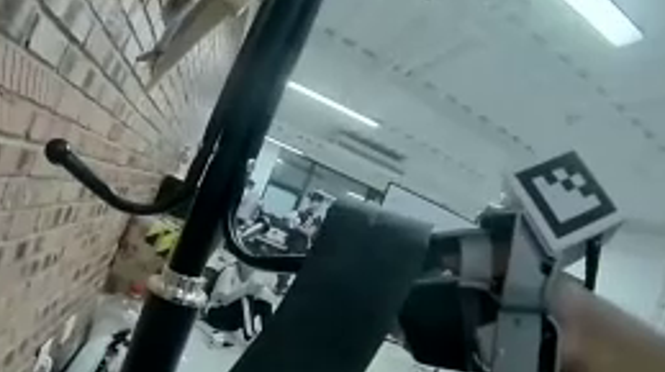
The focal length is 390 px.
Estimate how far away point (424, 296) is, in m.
0.249
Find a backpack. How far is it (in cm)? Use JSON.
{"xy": [350, 293], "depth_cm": 22.3}
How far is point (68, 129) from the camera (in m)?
0.690
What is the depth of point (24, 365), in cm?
90.1
